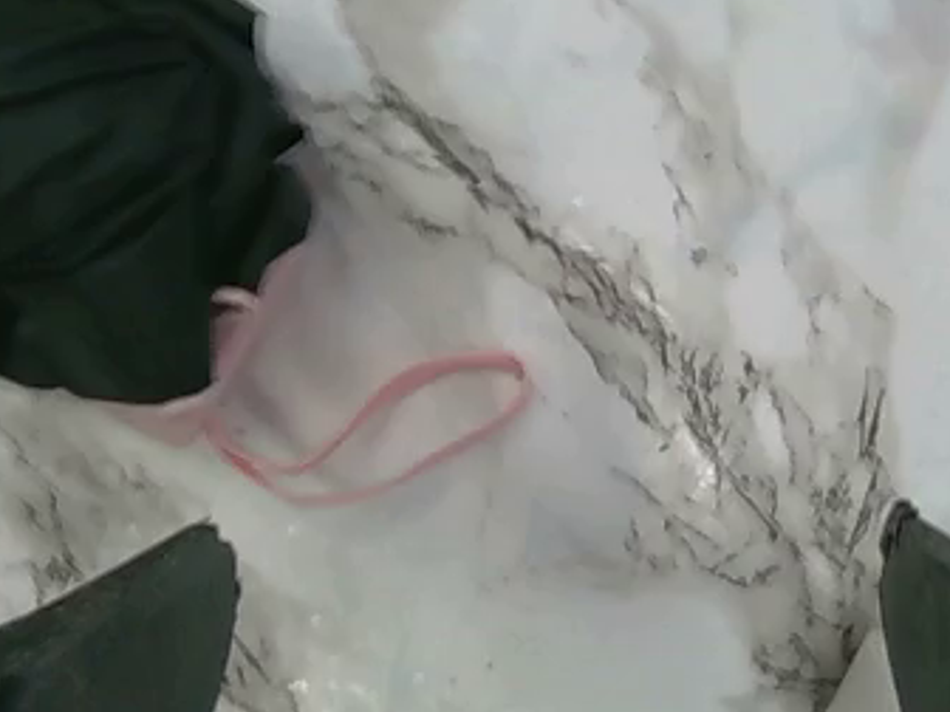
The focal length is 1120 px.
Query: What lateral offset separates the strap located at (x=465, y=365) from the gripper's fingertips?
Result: 2.3 cm left.
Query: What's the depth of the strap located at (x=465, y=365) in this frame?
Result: Around 24.1 cm.
